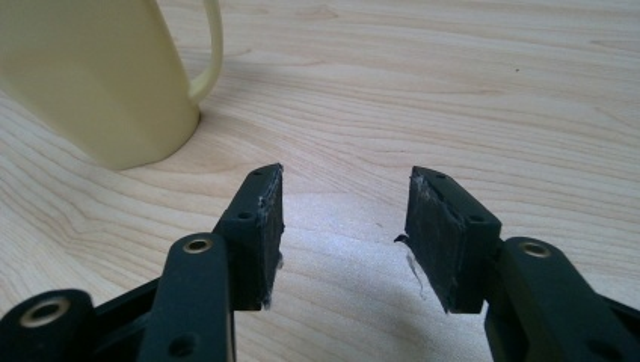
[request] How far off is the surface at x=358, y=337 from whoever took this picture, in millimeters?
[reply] 122
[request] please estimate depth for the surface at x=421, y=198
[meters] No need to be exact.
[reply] 0.10
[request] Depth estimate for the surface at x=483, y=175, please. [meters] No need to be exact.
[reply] 0.15
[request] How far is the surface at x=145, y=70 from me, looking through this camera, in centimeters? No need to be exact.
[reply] 16
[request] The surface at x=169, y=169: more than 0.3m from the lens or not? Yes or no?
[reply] no
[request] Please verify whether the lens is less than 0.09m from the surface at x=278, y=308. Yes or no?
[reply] no
